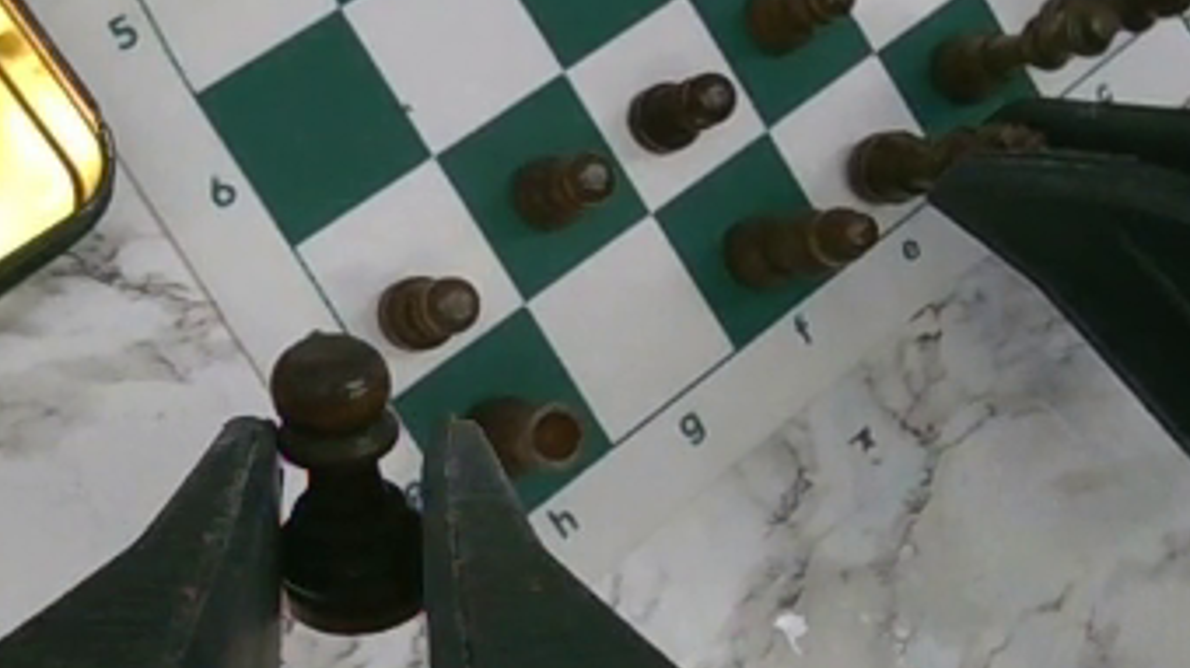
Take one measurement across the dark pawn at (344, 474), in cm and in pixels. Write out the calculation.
Physical span: about 2.8 cm
Opposite edges: (336, 332), (355, 636)
Span in the image = sqrt((355 - 336)^2 + (636 - 332)^2) = 305 px
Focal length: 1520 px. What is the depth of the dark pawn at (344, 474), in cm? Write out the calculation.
Depth = focal length * physical span / span in the image = 1520 * 2.8 / 305 = 14.0 cm
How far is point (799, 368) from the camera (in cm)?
34.7
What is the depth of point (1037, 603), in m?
0.363
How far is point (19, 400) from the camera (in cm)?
29.1
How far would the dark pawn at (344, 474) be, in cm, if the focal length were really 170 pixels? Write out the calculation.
Depth = focal length * physical span / span in the image = 170 * 2.8 / 305 = 1.6 cm
